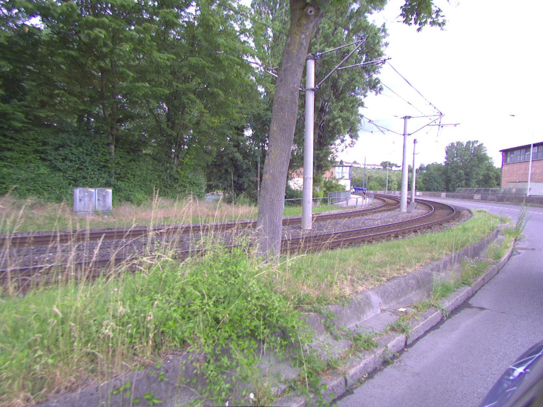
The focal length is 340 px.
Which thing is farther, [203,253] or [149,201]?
[149,201]

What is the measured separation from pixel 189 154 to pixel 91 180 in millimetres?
5867

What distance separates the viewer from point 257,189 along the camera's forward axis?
31355 mm

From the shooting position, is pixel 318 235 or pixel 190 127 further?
pixel 190 127

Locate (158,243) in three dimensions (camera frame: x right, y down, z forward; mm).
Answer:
(-2949, 1009, 8615)

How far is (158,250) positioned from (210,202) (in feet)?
31.5

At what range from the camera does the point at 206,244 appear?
9.13 metres

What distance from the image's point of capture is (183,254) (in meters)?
7.92

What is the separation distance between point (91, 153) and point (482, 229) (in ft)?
54.6

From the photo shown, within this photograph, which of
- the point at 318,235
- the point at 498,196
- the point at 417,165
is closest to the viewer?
the point at 318,235

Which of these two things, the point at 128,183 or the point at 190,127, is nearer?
the point at 128,183

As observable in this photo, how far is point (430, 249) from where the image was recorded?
714 centimetres

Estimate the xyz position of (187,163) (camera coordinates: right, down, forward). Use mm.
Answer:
(-5124, -2312, 20155)

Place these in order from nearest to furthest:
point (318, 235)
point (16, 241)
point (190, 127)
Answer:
point (16, 241)
point (318, 235)
point (190, 127)

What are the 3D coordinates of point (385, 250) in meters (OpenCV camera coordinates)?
(2.22, 0.89, 6.81)

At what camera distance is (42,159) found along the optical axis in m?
15.0

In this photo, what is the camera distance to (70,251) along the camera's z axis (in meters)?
7.25

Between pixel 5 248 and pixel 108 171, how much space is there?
9690 mm

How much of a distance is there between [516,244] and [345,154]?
20.3 meters

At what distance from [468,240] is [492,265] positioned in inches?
75.7

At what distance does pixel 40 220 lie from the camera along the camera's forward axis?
37.8 ft

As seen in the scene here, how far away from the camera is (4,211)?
12076 millimetres

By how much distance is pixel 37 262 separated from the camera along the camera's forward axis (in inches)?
252
